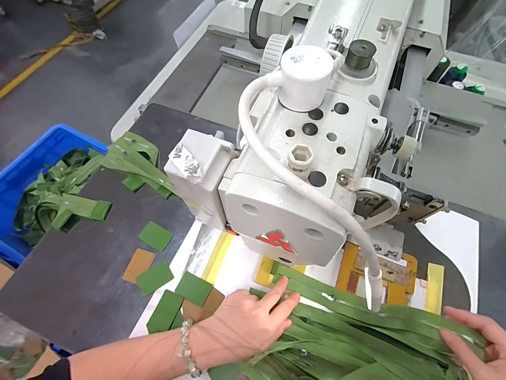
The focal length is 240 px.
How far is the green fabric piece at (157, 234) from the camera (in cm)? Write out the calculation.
Edge pixels: (144, 228), (168, 244)
Real size ≈ 5.0 cm
Size in pixels = √((168 - 144)² + (244 - 228)²) = 29 px
Distance = focal length · real size / size in pixels = 240 · 5.0 / 29 = 41.4 cm
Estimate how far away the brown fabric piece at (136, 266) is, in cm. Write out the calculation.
Edge pixels: (147, 250), (130, 282)
Real size ≈ 5.9 cm
Size in pixels = √((147 - 130)² + (282 - 250)²) = 36 px
Distance = focal length · real size / size in pixels = 240 · 5.9 / 36 = 39.3 cm
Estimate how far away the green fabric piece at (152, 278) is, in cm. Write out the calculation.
Edge pixels: (139, 288), (170, 268)
Real size ≈ 5.8 cm
Size in pixels = √((170 - 139)² + (288 - 268)²) = 37 px
Distance = focal length · real size / size in pixels = 240 · 5.8 / 37 = 37.6 cm
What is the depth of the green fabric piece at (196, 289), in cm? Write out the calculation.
Edge pixels: (179, 281), (208, 296)
Real size ≈ 5.1 cm
Size in pixels = √((208 - 179)² + (296 - 281)²) = 33 px
Distance = focal length · real size / size in pixels = 240 · 5.1 / 33 = 37.1 cm
